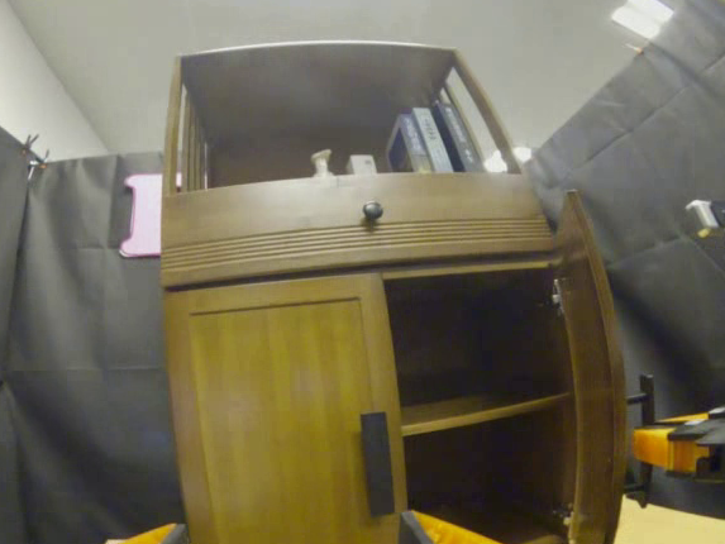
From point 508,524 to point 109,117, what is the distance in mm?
3177

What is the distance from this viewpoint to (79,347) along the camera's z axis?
92.7 cm

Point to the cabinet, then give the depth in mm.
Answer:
(354, 232), 581 mm

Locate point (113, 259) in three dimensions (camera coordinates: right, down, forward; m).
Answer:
(-0.768, -0.065, 1.092)

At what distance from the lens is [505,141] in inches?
28.14

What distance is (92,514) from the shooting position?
74.7cm

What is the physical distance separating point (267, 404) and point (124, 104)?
2.707 metres

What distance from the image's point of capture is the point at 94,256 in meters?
1.068

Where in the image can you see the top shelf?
(333, 165)

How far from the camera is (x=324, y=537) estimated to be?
0.442 meters

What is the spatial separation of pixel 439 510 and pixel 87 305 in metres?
1.153

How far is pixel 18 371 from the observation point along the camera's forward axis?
0.790m

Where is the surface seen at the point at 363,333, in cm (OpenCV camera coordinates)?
(0.3, 9.2, 53.4)

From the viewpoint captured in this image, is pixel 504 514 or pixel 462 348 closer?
pixel 504 514

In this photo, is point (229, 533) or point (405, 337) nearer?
point (229, 533)

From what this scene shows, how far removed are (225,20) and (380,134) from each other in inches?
63.29

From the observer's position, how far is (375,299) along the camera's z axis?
0.553m

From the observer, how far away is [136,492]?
84.1 centimetres

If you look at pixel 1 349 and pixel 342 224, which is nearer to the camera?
pixel 342 224
